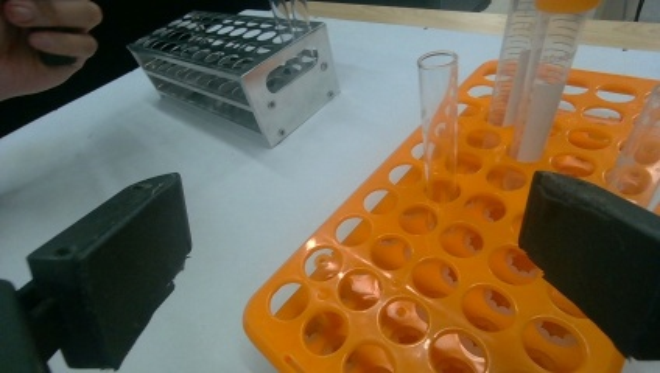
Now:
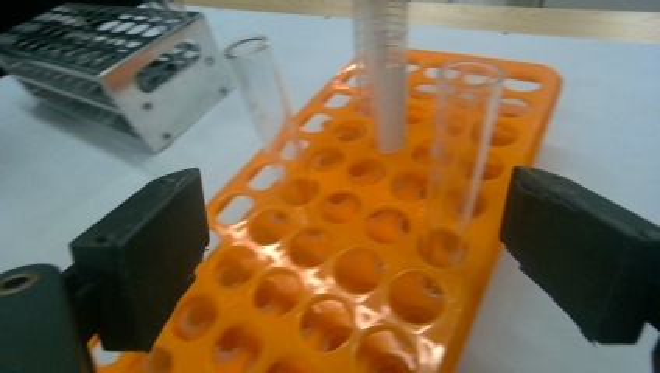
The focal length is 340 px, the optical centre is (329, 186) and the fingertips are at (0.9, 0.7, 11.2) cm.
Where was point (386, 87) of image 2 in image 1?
[541, 101]
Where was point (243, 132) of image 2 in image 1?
[351, 133]
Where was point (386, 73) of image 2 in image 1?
[543, 88]
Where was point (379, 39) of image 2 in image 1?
[540, 57]
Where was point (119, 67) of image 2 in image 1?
[255, 69]
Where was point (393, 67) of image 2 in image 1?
[550, 83]
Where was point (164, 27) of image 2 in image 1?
[291, 34]
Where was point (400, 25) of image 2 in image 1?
[570, 46]
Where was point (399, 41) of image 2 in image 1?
[566, 60]
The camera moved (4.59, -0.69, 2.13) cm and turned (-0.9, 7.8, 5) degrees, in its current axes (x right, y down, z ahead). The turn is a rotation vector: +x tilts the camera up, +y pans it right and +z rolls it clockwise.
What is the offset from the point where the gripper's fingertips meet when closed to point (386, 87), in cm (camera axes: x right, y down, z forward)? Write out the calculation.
Same point in image 1: (541, 101)
Lens distortion: small
Without the rotation = (541, 101) rotated by (0.9, -7.8, -5) degrees = (475, 86)
Shift in x = 475 - 386 = 89 px
Pixels from centre = 475 - 329 = 146 px
Depth = (focal length * move right - pixels from centre * move ahead) / shift = (340 * 4.59 - 146 * 2.13) / 89 = (1560.6 - 310.98) / 89 = 1249.62 / 89 = 14.0 cm
Right of the camera = (x - centre x) * depth / focal length = (386 - 329) * 14.0 / 340 = 2.3 cm
Down from the camera = (y - centre y) * depth / focal length = (87 - 186) * 14.0 / 340 = -4.1 cm
From the fingertips = (right, down, depth) - fingertips = (2.3, -4.1, 14.0) - (0.9, 0.7, 11.2) = (1.4, -4.8, 2.8) cm
If I closed now, would that point be between the fingertips? no
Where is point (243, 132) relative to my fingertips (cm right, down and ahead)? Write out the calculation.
Same point in image 1: (351, 133)
Lens distortion: small
Without the rotation = (351, 133) rotated by (0.9, -7.8, -5) degrees = (300, 128)
Shift in x = 300 - 243 = 57 px
Pixels from centre = 300 - 329 = -29 px
Depth = (focal length * move right - pixels from centre * move ahead) / shift = (340 * 4.59 - (-29) * 2.13) / 57 = (1560.6 - (-61.77)) / 57 = 1622.37 / 57 = 28.5 cm
Right of the camera = (x - centre x) * depth / focal length = (243 - 329) * 28.5 / 340 = -7.2 cm
Down from the camera = (y - centre y) * depth / focal length = (132 - 186) * 28.5 / 340 = -4.5 cm
From the fingertips = (right, down, depth) - fingertips = (-7.2, -4.5, 28.5) - (0.9, 0.7, 11.2) = (-8.1, -5.2, 17.3) cm
If I closed now, would that point be between the fingertips? no
